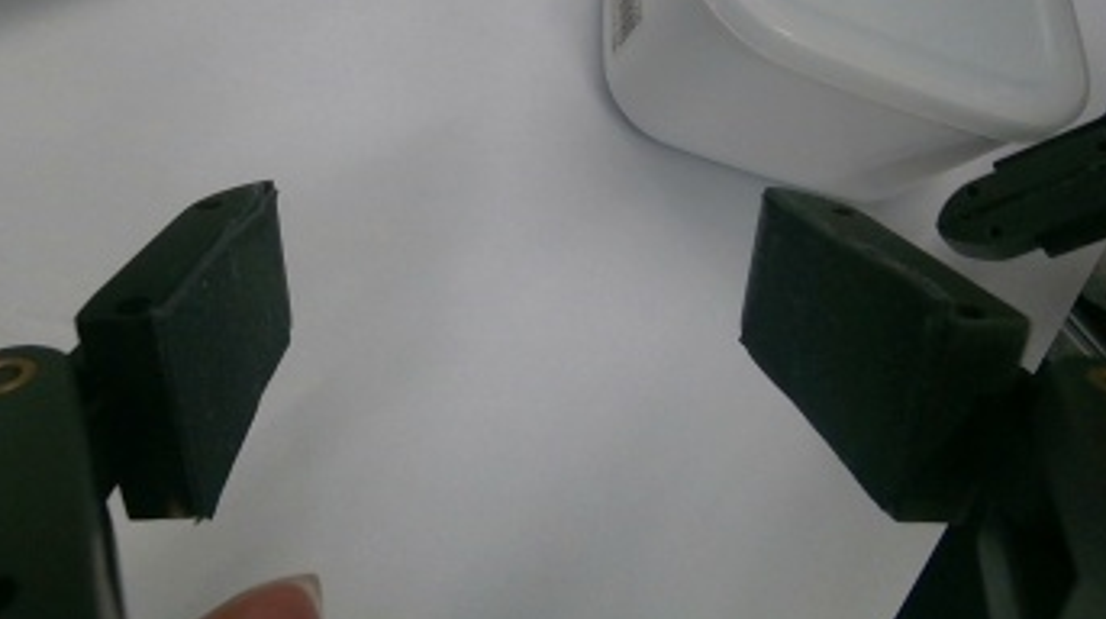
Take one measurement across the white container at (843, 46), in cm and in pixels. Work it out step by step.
True size ≈ 12.9 cm
Opposite edges: (604, 30), (1075, 30)
Apparent size = 1075 - 604 = 471 px
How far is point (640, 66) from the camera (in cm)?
19.9
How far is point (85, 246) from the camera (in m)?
0.162
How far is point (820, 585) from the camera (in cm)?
18.6
